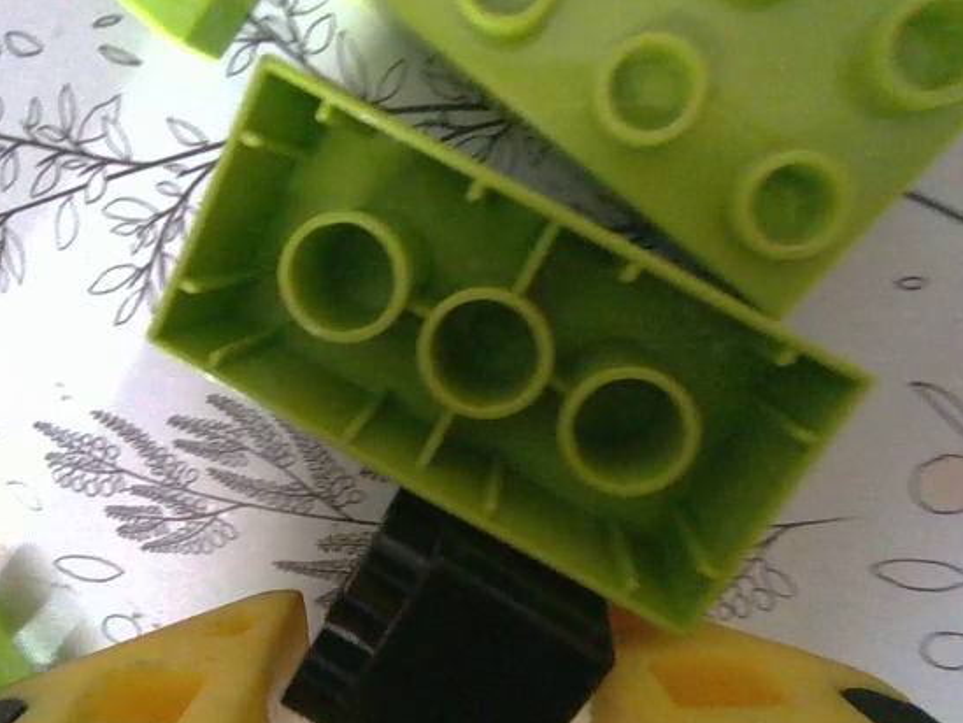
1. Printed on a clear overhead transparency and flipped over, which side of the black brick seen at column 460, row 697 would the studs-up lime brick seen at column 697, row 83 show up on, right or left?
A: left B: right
A
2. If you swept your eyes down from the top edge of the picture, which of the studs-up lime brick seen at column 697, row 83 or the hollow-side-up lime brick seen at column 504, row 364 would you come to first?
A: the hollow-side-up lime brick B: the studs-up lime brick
B
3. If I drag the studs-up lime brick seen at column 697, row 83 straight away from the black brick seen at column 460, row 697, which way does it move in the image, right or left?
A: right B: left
A
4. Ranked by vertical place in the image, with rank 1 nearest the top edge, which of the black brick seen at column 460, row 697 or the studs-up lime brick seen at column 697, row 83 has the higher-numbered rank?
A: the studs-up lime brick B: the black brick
B
